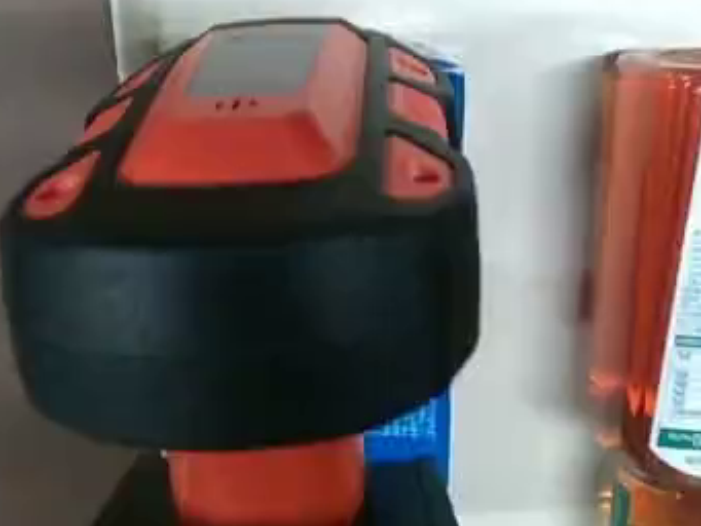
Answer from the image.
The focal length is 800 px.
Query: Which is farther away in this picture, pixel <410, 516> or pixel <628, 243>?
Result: Pixel <628, 243>.
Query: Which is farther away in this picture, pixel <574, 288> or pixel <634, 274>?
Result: Pixel <574, 288>.
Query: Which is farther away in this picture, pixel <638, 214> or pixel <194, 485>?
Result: Pixel <638, 214>.
